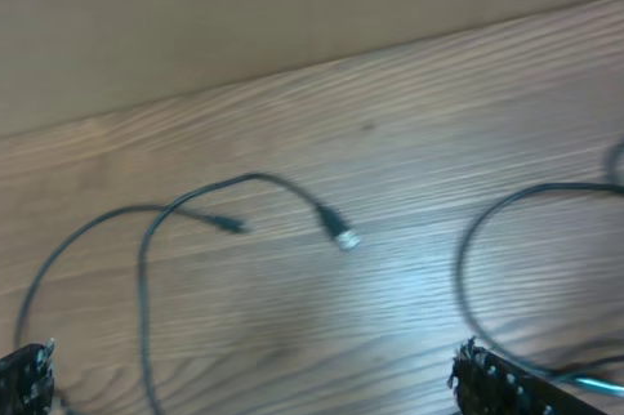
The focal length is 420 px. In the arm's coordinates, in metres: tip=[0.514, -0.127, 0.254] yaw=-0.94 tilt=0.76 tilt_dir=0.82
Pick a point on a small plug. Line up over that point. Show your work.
Small plug: pixel (343, 236)
Spot straight below the gripper: (313, 352)
Offset right in the picture ≈ 0.028 m
Offset up in the picture ≈ 0.092 m
Picture right, in the arm's axes = (cos(yaw), sin(yaw)) = (cos(-0.94), sin(-0.94)) = (0.590, -0.808)
Picture up, in the arm's axes = (-sin(yaw), cos(yaw)) = (0.808, 0.590)
Move = offset right · picture right + offset up · picture up = 0.028 · (0.590, -0.808) + 0.092 · (0.808, 0.590) = (0.091, 0.032) m
Target = tip + move = (0.514, -0.127) + (0.091, 0.032) = (0.605, -0.095) m
Distance to move = √(0.091² + 0.032²) = 0.096 m
Already lined up (within 0.02 m)? 0.096 ≥ 0.02, so no
